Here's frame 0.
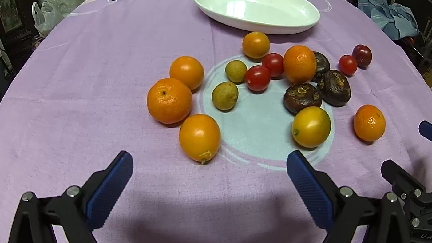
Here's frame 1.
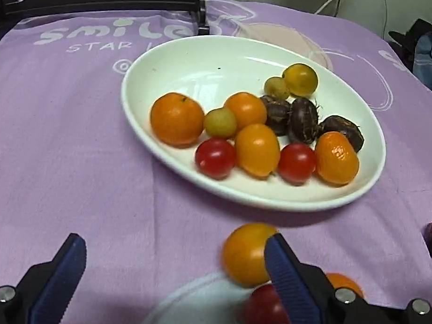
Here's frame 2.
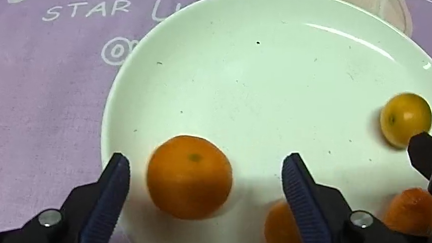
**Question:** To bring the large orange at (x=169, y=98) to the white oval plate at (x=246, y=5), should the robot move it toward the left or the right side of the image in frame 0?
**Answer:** right

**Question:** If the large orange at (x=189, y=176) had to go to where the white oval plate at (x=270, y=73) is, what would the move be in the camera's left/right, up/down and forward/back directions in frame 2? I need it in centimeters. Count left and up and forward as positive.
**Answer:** -5.6, 4.9, 9.1

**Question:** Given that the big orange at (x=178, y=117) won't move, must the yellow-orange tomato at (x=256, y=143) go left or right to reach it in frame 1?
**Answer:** left

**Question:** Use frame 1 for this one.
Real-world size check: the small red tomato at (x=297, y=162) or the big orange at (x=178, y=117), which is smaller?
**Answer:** small red tomato

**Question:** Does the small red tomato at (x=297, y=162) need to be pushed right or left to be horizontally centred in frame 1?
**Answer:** left

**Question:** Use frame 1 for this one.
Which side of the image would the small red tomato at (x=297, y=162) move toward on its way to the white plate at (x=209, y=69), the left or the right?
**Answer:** left

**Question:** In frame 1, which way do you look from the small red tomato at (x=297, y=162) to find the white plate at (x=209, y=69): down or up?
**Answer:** up

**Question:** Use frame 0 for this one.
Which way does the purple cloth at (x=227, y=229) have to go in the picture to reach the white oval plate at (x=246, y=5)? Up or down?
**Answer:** up

